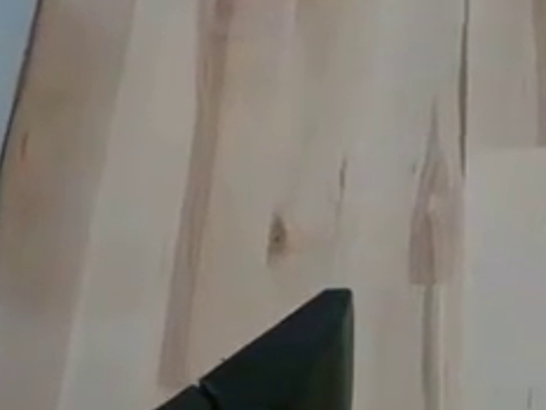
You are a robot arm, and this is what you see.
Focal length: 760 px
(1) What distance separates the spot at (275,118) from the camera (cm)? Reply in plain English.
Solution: It's roughly 37.1 cm from the lens.
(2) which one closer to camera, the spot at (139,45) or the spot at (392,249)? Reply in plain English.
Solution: Closer: the spot at (392,249)
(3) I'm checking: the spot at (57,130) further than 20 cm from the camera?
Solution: Yes.
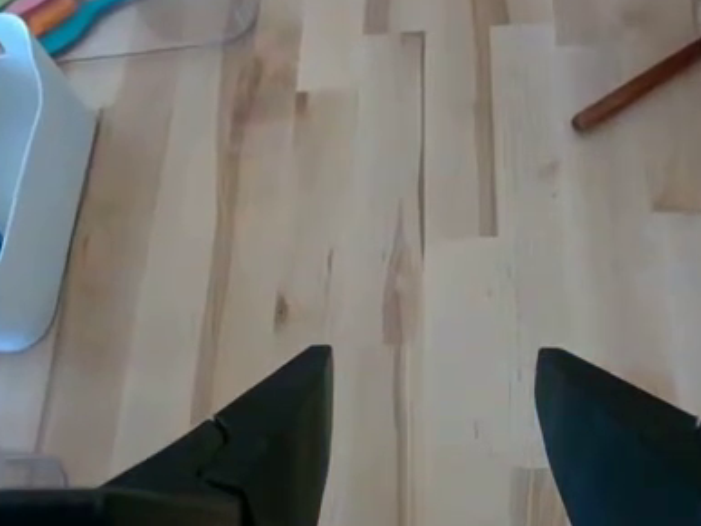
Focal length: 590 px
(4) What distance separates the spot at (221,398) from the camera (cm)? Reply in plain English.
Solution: It's roughly 33.7 cm from the lens.
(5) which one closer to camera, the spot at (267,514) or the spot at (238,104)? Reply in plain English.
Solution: Closer: the spot at (267,514)
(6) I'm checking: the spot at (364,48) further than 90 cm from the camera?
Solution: No.
